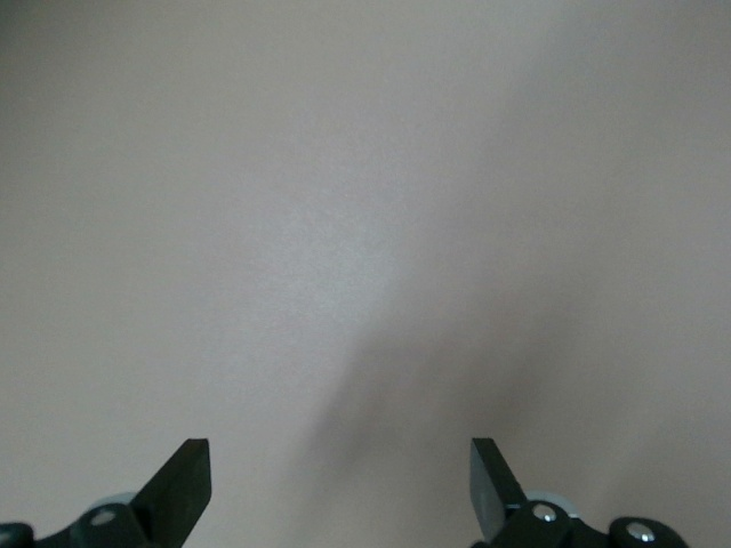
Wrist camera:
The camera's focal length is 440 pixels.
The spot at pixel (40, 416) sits 12.2 inches from the camera.
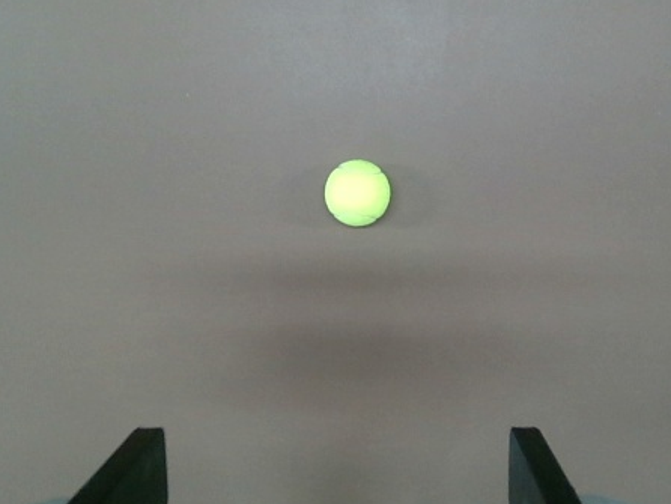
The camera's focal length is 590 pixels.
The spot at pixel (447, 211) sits 24.0 inches from the camera.
